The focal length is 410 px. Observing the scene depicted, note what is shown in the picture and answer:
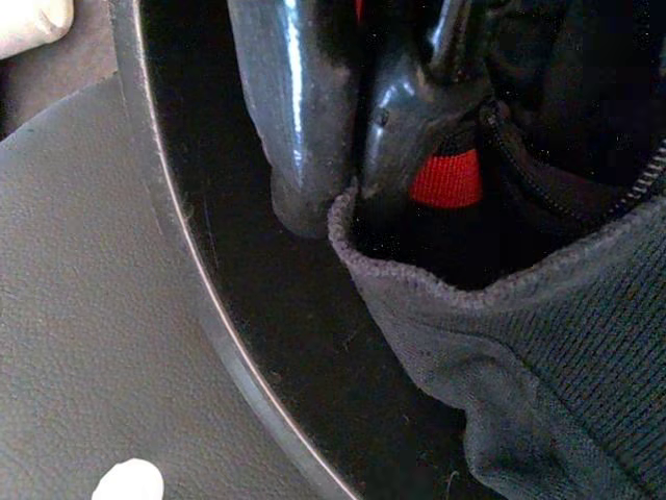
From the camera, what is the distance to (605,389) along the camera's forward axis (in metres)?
0.072

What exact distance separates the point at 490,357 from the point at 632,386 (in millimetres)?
23

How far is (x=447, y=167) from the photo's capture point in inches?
3.31

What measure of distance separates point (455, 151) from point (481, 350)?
0.127 ft

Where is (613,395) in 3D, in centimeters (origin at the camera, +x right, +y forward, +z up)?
(4.9, 7.2, -2.4)

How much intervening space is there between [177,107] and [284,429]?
0.276ft

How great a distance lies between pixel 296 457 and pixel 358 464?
0.63 inches

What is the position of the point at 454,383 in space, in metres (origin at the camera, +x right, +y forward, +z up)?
(0.026, 0.091, -0.028)

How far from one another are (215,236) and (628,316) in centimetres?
8.7

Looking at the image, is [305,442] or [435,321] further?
[305,442]

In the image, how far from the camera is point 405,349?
9.0cm

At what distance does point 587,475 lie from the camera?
0.082 m

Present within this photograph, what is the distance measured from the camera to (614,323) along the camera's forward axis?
0.067 m

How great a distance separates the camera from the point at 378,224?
0.259 feet

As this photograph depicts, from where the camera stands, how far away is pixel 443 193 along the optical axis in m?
0.090

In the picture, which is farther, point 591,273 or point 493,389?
point 493,389

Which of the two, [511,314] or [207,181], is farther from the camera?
[207,181]

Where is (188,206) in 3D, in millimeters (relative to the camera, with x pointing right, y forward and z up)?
(-35, 101, 12)

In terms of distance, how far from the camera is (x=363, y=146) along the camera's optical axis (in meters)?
0.063

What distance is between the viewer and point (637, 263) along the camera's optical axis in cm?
6.2
